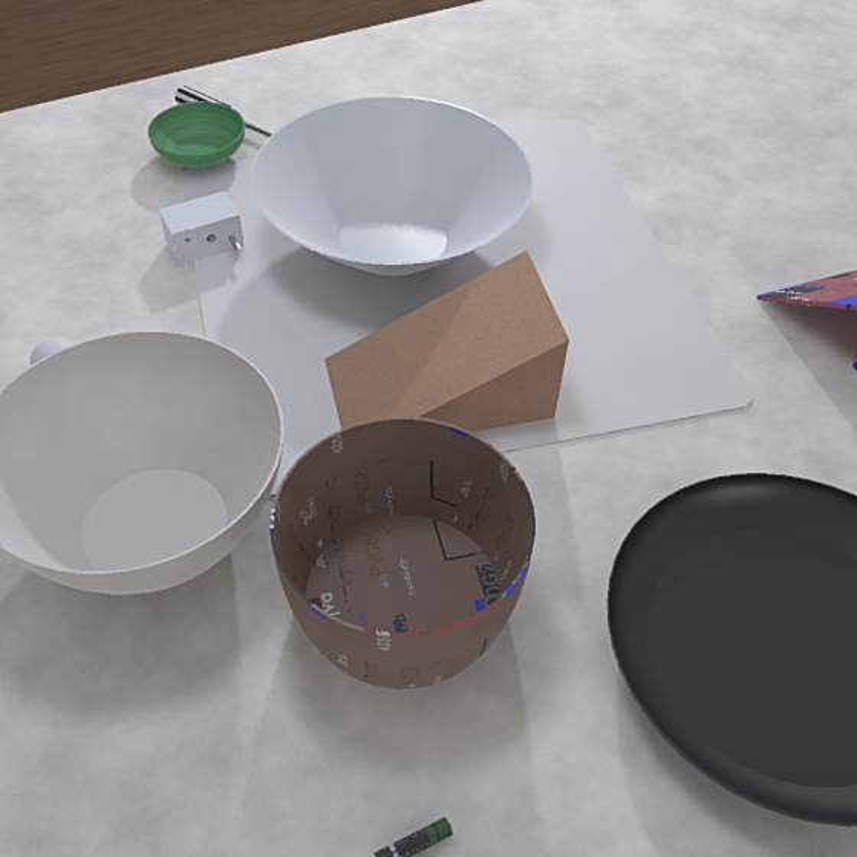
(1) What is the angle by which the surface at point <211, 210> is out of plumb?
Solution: About 90 deg
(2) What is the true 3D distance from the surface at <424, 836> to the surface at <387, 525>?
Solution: About 21.3 cm
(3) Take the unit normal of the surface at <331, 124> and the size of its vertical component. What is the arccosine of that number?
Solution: About 48 deg
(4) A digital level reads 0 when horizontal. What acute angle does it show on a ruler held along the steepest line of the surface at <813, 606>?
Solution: About 0 deg
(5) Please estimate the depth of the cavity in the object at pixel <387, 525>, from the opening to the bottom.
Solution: About 8.9 cm
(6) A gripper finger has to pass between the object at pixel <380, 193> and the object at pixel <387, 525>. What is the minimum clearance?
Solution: About 16.6 cm
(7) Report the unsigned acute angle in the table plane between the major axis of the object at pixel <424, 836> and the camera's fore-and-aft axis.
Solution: About 62 deg
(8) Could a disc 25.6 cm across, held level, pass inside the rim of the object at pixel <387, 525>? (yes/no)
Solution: No
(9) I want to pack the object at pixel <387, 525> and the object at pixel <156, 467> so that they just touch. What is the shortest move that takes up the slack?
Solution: About 0.5 cm
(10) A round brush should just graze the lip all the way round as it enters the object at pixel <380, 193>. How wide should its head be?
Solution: About 23.2 cm
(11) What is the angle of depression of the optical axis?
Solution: About 50 deg
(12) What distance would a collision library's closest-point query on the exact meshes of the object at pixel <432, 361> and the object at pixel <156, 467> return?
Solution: About 7.9 cm
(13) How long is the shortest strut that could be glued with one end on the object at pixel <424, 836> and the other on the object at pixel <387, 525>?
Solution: About 7.7 cm
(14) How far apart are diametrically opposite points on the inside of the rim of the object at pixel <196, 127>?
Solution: About 8.7 cm
